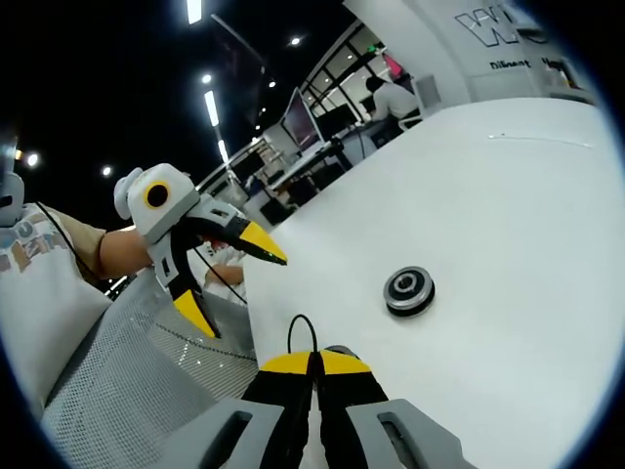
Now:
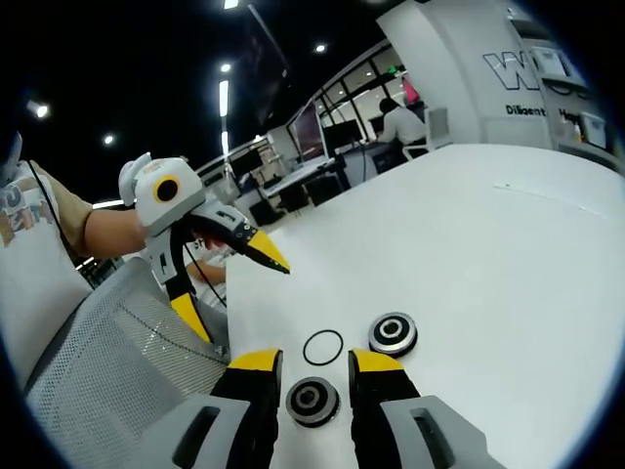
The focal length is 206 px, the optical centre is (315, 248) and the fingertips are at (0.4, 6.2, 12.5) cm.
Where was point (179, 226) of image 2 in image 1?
[177, 230]
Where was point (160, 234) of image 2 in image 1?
[160, 241]
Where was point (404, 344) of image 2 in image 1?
[422, 296]
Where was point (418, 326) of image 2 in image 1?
[432, 277]
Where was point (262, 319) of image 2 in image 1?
[276, 309]
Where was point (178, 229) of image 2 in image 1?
[177, 233]
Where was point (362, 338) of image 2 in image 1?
[379, 300]
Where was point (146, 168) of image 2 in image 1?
[137, 180]
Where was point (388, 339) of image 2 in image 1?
[404, 294]
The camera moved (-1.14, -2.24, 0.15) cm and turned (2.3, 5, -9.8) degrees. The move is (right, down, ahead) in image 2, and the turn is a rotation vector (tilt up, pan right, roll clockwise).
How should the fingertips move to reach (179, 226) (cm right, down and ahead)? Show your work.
In image 1: (177, 230)
Lens distortion: too large to triangulate
Depth by eye ≈ 19.3 cm
Right of the camera ≈ -15.1 cm
Down from the camera ≈ -2.5 cm
Offset = (right, down, depth) - fingertips = (-15.1, -2.5, 19.3) - (0.4, 6.2, 12.5) = (-15.5, -8.7, 6.8) cm
Would the fingertips close on that exact spot? no
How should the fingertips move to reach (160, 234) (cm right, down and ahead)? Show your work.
In image 1: (160, 241)
Lens distortion: too large to triangulate
Depth by eye ≈ 17.3 cm
Right of the camera ≈ -16.3 cm
Down from the camera ≈ -1.5 cm
Offset = (right, down, depth) - fingertips = (-16.3, -1.5, 17.3) - (0.4, 6.2, 12.5) = (-16.7, -7.7, 4.8) cm
Would the fingertips close on that exact spot? no
